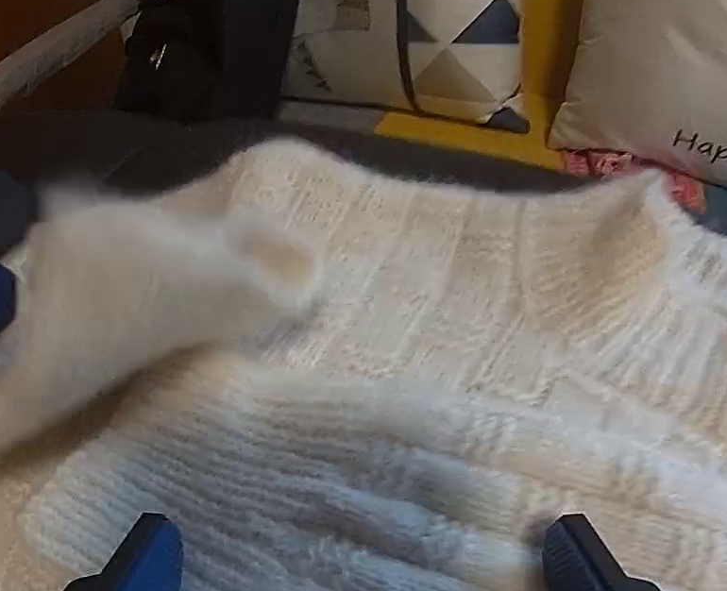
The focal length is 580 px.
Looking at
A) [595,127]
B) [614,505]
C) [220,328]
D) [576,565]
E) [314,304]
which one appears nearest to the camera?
[576,565]

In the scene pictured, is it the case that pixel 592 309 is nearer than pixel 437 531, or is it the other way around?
pixel 437 531

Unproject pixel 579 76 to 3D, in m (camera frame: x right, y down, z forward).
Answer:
(0.226, -0.236, 0.556)

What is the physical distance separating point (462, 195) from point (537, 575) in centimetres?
12.7

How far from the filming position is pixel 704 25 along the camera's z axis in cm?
44.5

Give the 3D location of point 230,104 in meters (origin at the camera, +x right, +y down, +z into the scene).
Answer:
(-0.138, -0.203, 0.578)

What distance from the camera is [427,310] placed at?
170 mm

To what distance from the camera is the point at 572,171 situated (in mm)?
563

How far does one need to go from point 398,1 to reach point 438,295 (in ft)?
1.65

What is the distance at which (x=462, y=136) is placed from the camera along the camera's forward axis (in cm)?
62.3

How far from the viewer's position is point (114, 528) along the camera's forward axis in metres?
0.12

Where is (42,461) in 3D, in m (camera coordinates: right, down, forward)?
(-0.090, 0.044, 0.139)

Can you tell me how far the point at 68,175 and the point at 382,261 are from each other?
0.21 m

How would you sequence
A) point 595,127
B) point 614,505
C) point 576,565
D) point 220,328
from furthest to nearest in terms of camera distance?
point 595,127 > point 220,328 > point 614,505 > point 576,565

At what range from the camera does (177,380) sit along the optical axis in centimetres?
14.5

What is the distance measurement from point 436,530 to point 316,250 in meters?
0.10

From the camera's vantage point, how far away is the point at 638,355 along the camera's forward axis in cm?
15.1

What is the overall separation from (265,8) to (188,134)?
0.34 meters

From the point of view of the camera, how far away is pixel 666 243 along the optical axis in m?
0.15

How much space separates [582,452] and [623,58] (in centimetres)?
51.7

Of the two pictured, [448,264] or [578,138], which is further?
[578,138]

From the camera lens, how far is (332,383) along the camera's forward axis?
14.7 centimetres

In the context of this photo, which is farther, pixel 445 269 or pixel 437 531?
pixel 445 269
